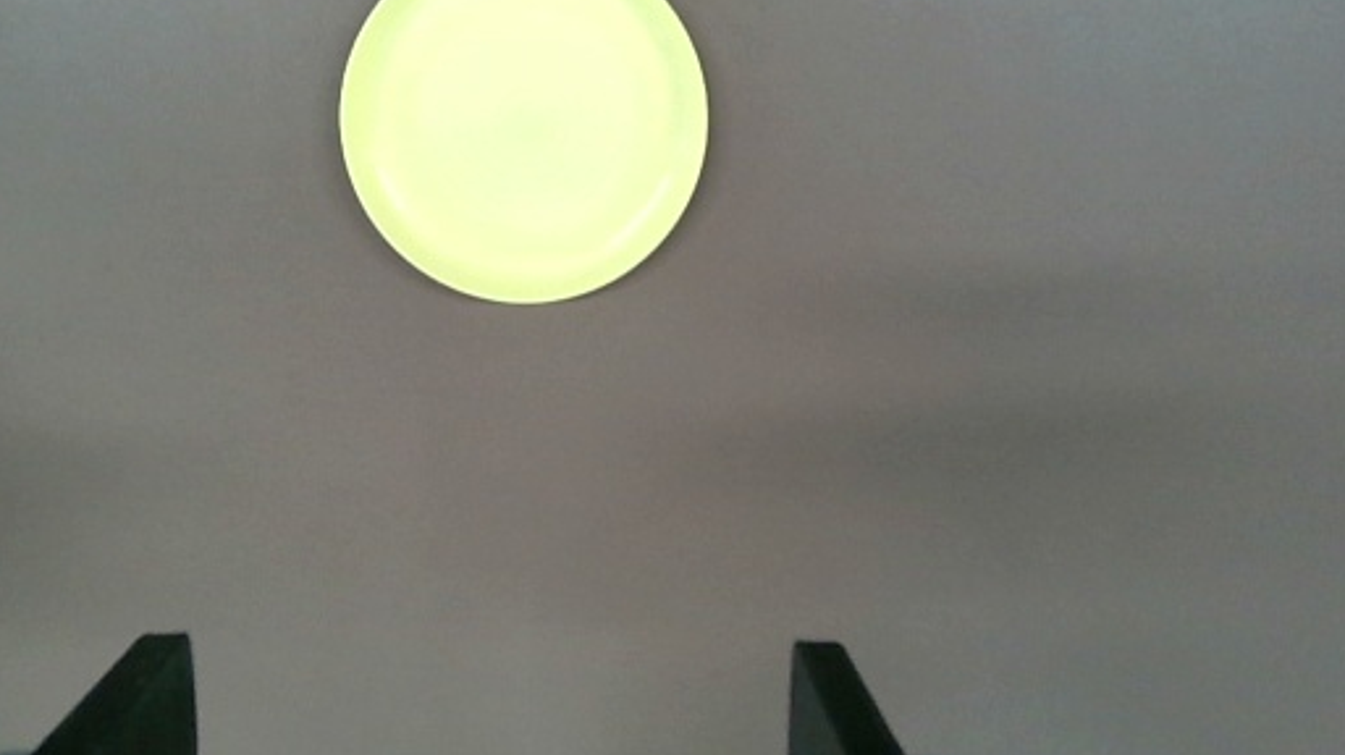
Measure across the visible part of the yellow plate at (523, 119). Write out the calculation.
Actual size ≈ 18.8 cm
Opposite edges: (339, 117), (709, 117)
Size in pixels = 709 - 339 = 370 px
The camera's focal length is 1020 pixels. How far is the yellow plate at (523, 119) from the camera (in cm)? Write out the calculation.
Distance from the camera = focal length * actual size / size in pixels = 1020 * 18.8 / 370 = 51.8 cm
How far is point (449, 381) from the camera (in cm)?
56.3
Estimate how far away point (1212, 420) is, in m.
0.571
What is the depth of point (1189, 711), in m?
0.611
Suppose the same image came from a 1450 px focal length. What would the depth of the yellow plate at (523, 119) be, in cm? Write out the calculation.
Distance from the camera = focal length * actual size / size in pixels = 1450 * 18.8 / 370 = 73.7 cm
